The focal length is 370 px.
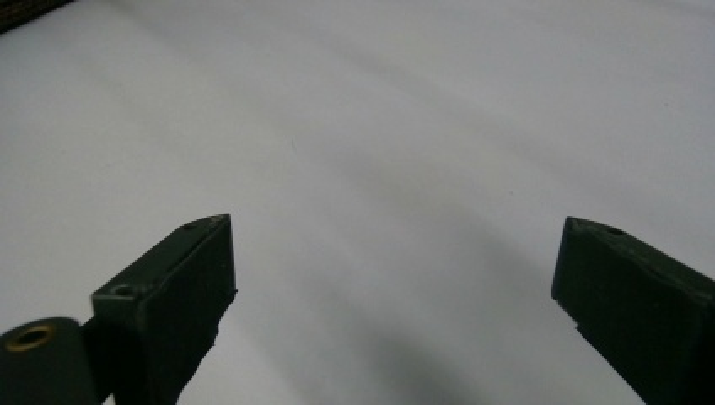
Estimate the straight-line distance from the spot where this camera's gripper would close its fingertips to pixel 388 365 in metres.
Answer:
0.068

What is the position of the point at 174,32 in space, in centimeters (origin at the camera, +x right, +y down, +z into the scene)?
(-14.2, -13.2, 28.4)

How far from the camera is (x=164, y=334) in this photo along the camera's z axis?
0.203 feet

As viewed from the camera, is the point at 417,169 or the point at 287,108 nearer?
the point at 417,169

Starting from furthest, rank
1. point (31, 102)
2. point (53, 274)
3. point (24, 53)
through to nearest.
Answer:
1. point (24, 53)
2. point (31, 102)
3. point (53, 274)

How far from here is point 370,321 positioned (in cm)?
15.6

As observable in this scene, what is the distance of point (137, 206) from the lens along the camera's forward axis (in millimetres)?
196

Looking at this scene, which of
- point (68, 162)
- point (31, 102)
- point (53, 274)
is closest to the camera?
point (53, 274)

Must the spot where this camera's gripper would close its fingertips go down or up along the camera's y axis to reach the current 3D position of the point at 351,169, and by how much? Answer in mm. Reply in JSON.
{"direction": "up", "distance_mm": 24}

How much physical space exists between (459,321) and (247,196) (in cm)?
12.2

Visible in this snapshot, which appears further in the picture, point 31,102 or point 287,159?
point 31,102

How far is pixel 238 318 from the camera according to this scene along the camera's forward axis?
16.0cm

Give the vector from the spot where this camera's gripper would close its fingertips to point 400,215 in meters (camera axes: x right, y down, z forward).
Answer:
(0.013, 0.000, 0.070)

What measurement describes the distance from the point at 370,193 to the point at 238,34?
0.179 m

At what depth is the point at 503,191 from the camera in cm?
18.6

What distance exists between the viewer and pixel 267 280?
16.9 centimetres

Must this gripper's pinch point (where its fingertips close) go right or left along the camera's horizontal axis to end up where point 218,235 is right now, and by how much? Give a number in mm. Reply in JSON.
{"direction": "left", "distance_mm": 40}

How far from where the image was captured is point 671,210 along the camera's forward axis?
6.83 inches

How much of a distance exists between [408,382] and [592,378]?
7.0 centimetres

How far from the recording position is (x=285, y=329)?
156mm

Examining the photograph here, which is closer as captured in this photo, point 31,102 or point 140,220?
point 140,220

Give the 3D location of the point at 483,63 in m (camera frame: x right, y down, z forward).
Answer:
(0.083, -0.091, 0.241)

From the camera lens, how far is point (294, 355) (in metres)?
0.151

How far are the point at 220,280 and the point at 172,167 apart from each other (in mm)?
152

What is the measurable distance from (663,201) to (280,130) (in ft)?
0.667

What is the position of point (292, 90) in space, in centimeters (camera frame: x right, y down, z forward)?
(-4.2, -7.3, 23.8)

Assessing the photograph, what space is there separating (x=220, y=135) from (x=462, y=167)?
143 millimetres
